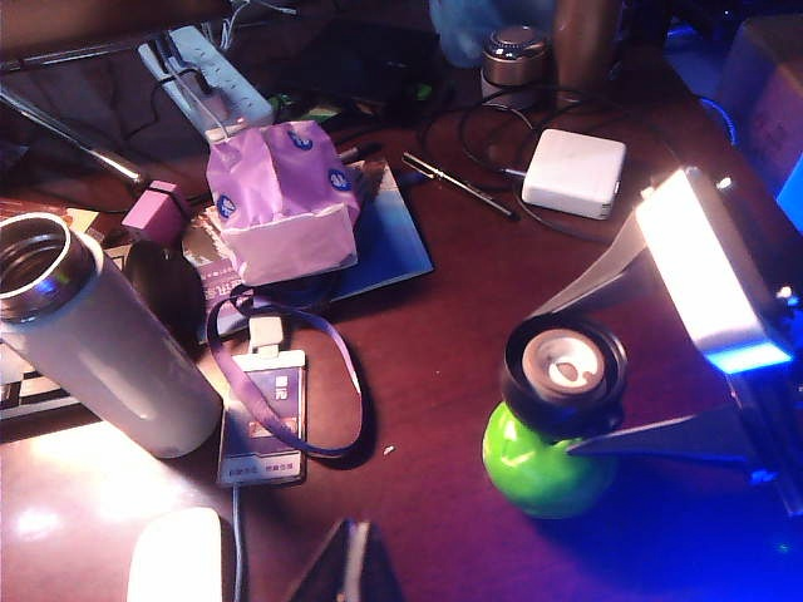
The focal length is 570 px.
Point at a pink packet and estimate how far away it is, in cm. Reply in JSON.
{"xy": [282, 202], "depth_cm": 43.4}
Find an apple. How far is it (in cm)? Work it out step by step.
Position in the image: (546, 470)
Edges: (482, 441), (596, 501)
Span in pixels = √((596 − 482)² + (501 − 441)²) = 129 px
Physical span ≈ 7.4 cm
Distance from the camera = focal length × physical span / span in pixels = 570 × 7.4 / 129 = 32.7 cm
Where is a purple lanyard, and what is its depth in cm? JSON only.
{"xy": [265, 415], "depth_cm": 42.5}
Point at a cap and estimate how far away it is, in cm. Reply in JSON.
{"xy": [565, 369], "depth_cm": 29.8}
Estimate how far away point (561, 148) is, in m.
0.532
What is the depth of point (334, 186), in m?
0.484
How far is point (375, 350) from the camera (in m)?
0.461
